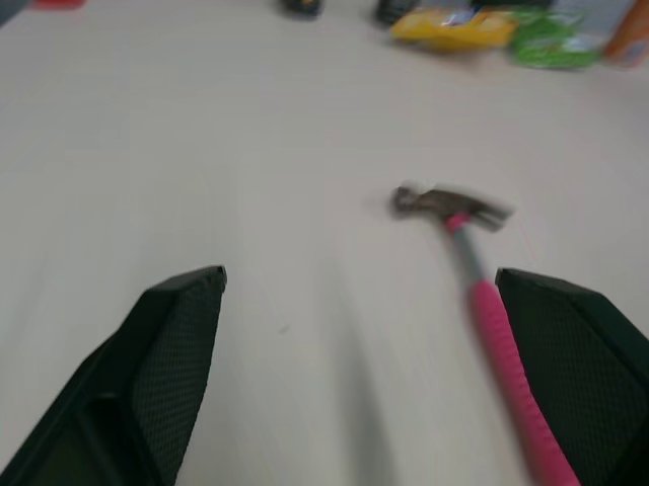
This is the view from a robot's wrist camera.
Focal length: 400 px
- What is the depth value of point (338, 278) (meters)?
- The camera is 0.185 m from point (338, 278).
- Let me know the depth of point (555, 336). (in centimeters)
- Point (555, 336) sits about 7.8 cm away.
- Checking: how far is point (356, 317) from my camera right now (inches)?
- Somewhere near 6.8 in.
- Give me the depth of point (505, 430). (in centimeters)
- That's 14.8 cm.
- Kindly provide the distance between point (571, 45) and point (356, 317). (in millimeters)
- Around 532 mm, point to point.
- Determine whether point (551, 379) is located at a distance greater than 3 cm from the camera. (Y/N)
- Y.
